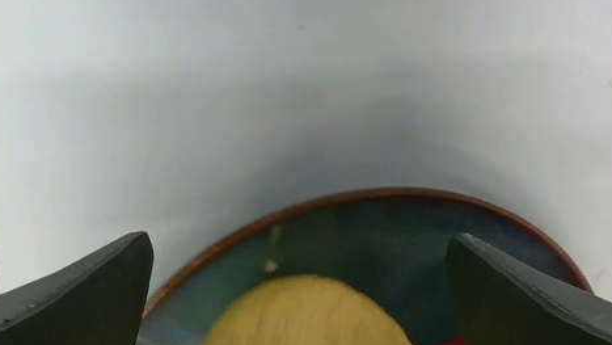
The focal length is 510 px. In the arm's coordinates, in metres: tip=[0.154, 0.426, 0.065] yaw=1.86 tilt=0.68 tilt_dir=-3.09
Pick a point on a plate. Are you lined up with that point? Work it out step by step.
Plate: pixel (379, 240)
Going straight down, the gripper lands at: (280, 212)
Gap right in the picture ≈ 0.035 m
Gap up in the picture ≈ -0.012 m
Picture right, in the arm's axes = (cos(yaw), sin(yaw)) = (cos(1.86), sin(1.86)) = (-0.285, 0.958)
Picture up, in the arm's axes = (-sin(yaw), cos(yaw)) = (-0.958, -0.285)
Move = gap right · picture right + gap up · picture up = 0.035 · (-0.285, 0.958) + (-0.012) · (-0.958, -0.285) = (0.002, 0.037) m
Goal = tip + move = (0.154, 0.426) + (0.002, 0.037) = (0.156, 0.463) m
Distance to move = √(0.002² + 0.037²) = 0.037 m
Lined up (within 0.02 m)? 0.037 ≥ 0.02, so no
